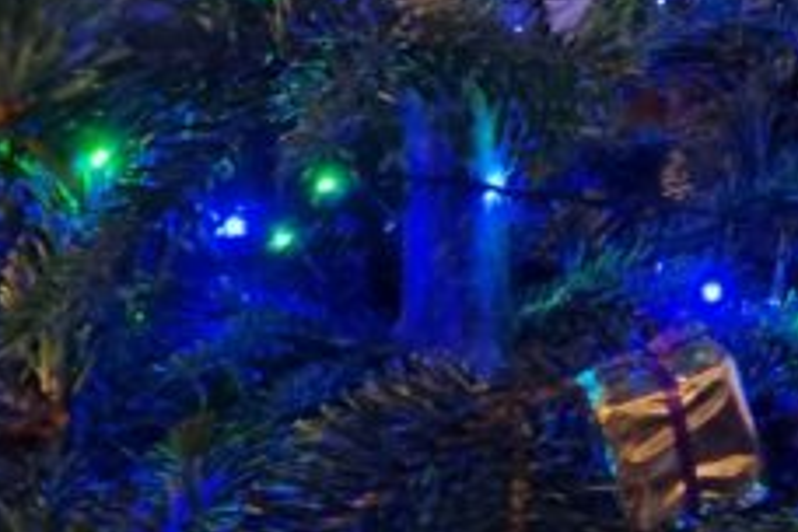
depth at the small gift box ornament seen at (677, 428) (inches): 18.1
the spot at pixel (645, 418) camera range (inches): 18.1
the spot at pixel (365, 250) camera range (inches): 23.8
the spot at pixel (264, 92) depth value (inches): 18.4
the spot at pixel (148, 162) camera range (inches): 18.9
